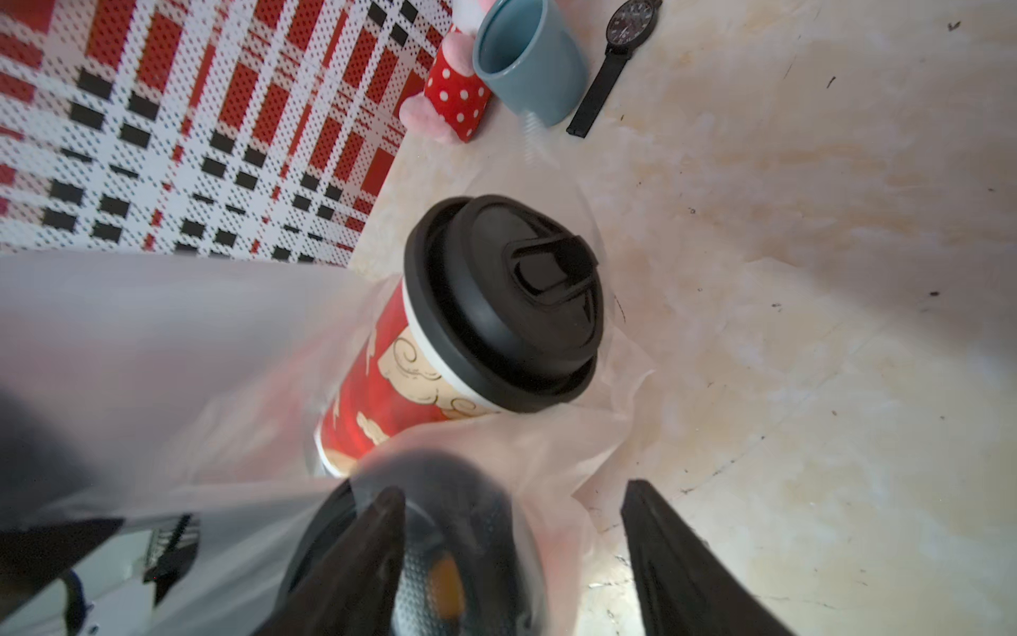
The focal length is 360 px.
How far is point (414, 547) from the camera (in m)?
0.093
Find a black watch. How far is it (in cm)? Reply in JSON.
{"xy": [633, 20], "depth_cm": 29.2}
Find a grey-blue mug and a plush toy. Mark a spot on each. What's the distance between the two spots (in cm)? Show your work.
Grey-blue mug: at (531, 67), depth ≈ 27.5 cm
Plush toy: at (443, 113), depth ≈ 35.2 cm
Gap across the image ≈ 8.4 cm
Depth gap = 35.2 - 27.5 = 7.7 cm
Distance = √(gap across the image² + depth gap²) = √(8.4² + 7.7²) = 11.4 cm
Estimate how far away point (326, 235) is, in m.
0.559
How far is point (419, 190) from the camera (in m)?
0.450
